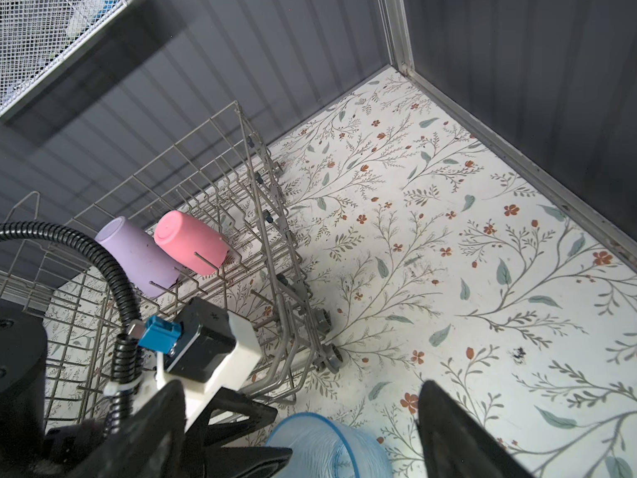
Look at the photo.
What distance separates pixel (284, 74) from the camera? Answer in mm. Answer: 616
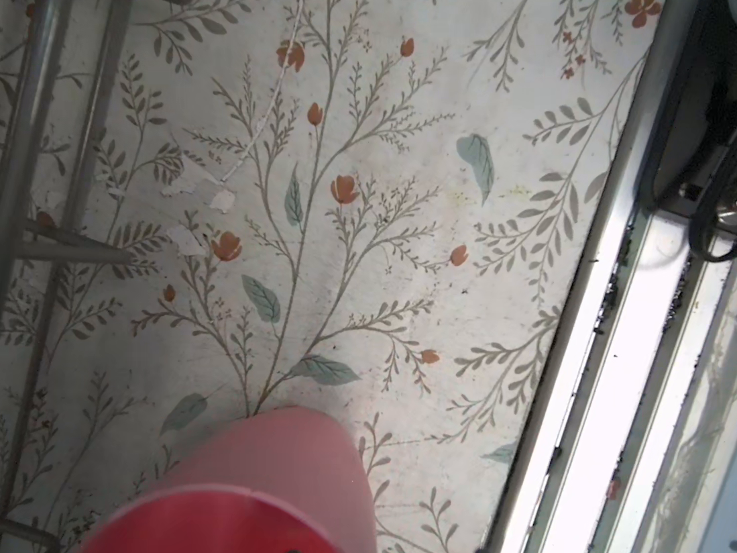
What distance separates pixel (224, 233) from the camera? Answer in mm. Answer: 204
